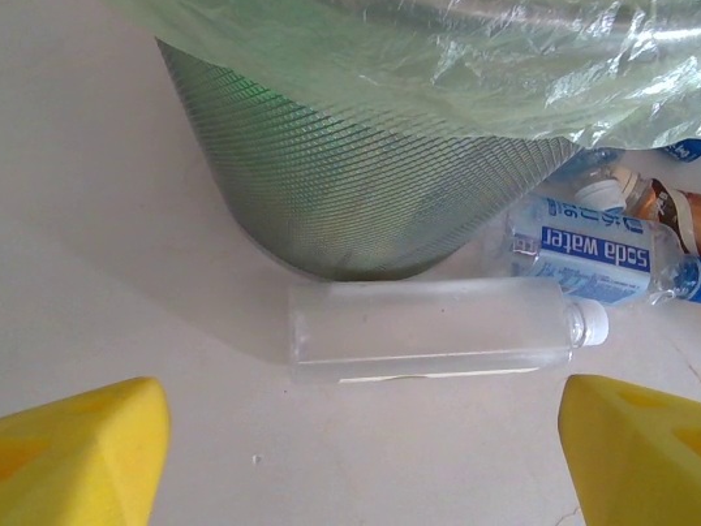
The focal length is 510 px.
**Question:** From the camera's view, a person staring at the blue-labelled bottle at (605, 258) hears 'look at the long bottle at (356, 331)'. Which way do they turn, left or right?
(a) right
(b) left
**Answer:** (b)

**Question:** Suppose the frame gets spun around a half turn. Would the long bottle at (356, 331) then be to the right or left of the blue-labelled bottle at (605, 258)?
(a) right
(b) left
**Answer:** (a)

